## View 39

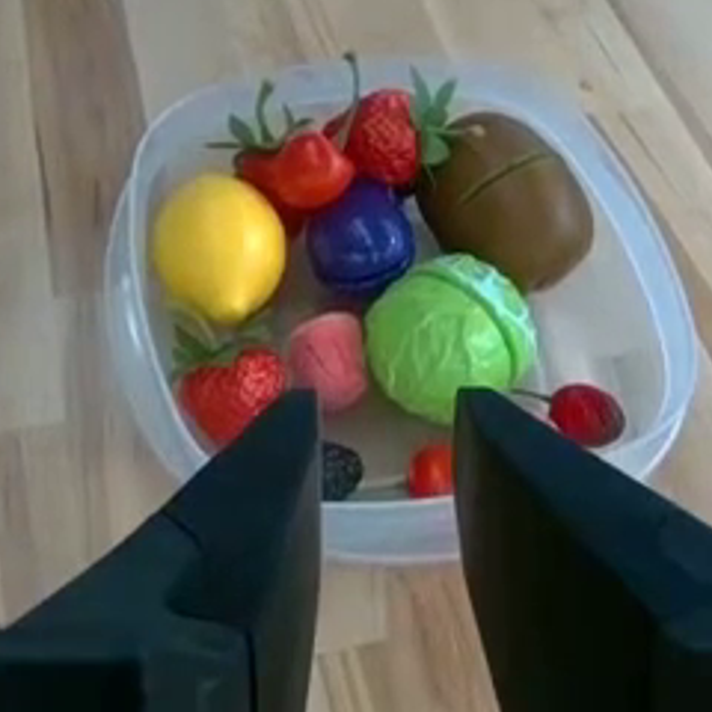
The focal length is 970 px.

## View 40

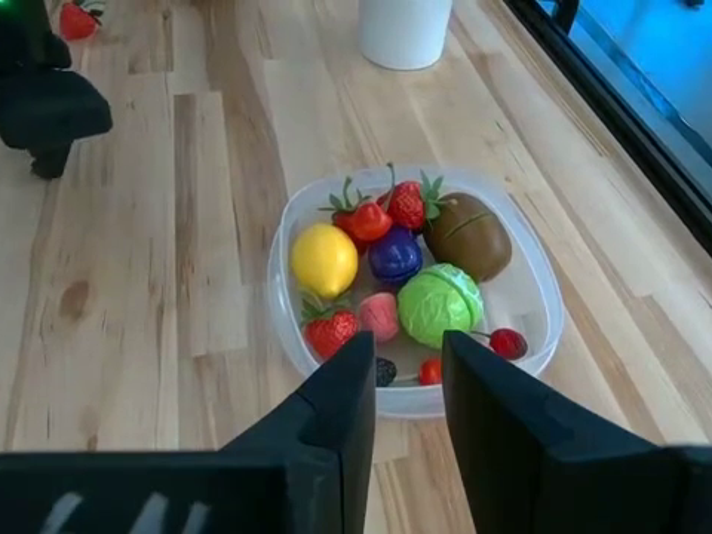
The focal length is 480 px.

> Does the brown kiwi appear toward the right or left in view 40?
right
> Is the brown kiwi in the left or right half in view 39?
right
